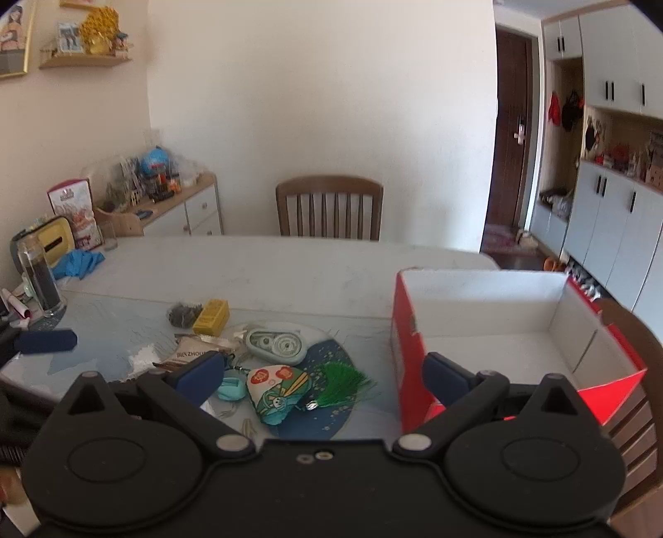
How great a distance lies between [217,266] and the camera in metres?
0.646

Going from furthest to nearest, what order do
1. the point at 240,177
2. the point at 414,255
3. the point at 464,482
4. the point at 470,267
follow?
the point at 240,177
the point at 414,255
the point at 470,267
the point at 464,482

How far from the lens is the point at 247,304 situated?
0.523 meters

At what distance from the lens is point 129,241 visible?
0.807 meters

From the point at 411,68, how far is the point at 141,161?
1281mm

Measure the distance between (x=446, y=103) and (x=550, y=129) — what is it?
2.047m

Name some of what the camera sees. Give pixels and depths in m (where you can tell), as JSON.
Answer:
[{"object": "green tassel", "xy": [341, 383], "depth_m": 0.366}, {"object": "yellow box", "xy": [210, 316], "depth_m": 0.444}, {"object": "open red shoebox", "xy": [498, 332], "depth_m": 0.422}, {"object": "cluttered sideboard", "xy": [166, 199], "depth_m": 1.107}, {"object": "dark jar", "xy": [40, 279]}, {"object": "wooden chair", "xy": [330, 185], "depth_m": 1.261}]

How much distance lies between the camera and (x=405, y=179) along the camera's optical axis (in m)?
1.296

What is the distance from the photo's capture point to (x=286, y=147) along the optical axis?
1.275 metres

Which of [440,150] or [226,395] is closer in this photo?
[226,395]

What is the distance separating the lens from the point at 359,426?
1.032 ft

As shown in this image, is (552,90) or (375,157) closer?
(375,157)

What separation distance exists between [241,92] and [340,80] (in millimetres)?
443

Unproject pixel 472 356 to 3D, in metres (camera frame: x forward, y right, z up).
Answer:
(0.392, 0.205, -0.103)

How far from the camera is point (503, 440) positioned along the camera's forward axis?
5.2 centimetres

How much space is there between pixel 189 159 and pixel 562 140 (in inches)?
125.11

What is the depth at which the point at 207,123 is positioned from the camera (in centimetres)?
123.4

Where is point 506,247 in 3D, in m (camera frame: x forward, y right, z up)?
(2.486, 1.664, 0.328)
